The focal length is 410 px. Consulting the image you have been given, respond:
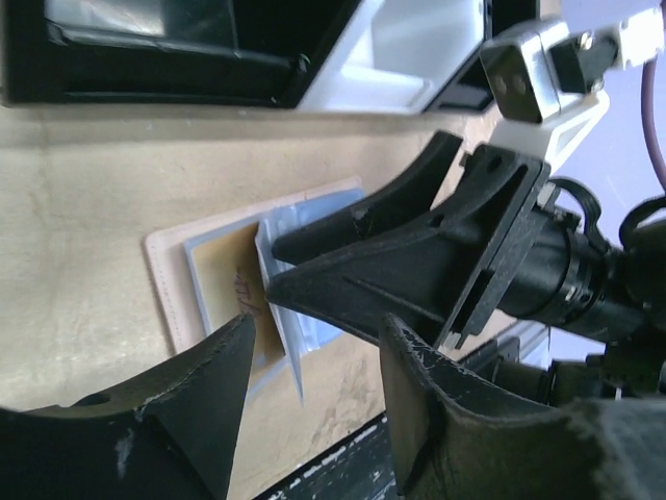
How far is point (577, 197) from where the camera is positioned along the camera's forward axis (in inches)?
7.01

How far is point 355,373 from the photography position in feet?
1.04

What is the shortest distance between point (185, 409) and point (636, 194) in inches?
29.44

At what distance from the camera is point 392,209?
0.23m

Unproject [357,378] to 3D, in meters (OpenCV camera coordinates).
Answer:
(0.015, 0.098, 0.318)

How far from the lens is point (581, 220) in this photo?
20.0 cm

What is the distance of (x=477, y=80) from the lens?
325 mm

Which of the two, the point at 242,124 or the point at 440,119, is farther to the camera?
the point at 440,119

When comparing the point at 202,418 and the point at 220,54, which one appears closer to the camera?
the point at 202,418

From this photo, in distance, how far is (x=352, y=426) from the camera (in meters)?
0.32

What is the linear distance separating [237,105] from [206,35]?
0.05 m

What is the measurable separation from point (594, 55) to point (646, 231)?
8.5 centimetres

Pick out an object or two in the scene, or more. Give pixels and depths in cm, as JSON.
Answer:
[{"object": "yellow card", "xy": [224, 286], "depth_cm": 21.7}]

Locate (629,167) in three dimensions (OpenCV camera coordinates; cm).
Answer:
(45.5, -13.5, 62.6)

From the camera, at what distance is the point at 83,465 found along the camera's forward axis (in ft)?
0.16

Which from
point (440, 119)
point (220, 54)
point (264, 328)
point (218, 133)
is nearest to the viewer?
point (220, 54)

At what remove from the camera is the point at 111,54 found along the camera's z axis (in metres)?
0.13

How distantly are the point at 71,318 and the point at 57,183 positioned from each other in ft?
0.18
